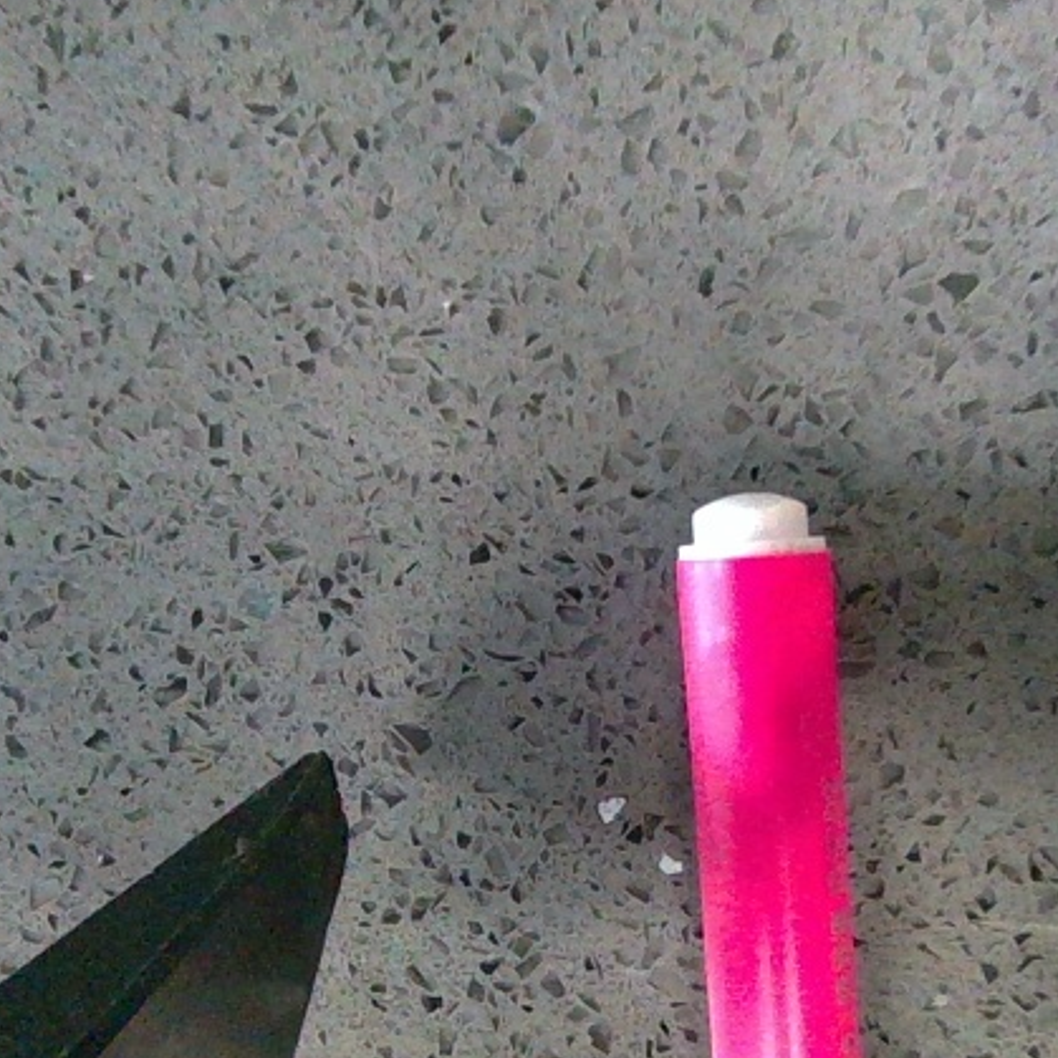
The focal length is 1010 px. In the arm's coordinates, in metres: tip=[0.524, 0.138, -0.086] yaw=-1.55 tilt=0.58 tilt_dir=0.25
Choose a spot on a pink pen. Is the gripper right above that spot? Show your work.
Pink pen: pixel (751, 574)
Spot straight below the gripper: (734, 788)
Error right in the image: about 0.001 m
Error up in the image: about 0.021 m
Image right, in the arm's axes = (cos(yaw), sin(yaw)) = (cos(-1.55), sin(-1.55)) = (0.021, -1.000)
Image up, in the arm's axes = (-sin(yaw), cos(yaw)) = (1.000, 0.021)
Move = error right * image right + error up * image up = 0.001 * (0.021, -1.000) + 0.021 * (1.000, 0.021) = (0.021, -0.001) m
Target = tip + move = (0.524, 0.138) + (0.021, -0.001) = (0.545, 0.137) m
Length of the move = sqrt(0.021^2 + (-0.001)^2) = 0.021 m
Lined up (within 0.02 m)? 0.021 >= 0.02, so no
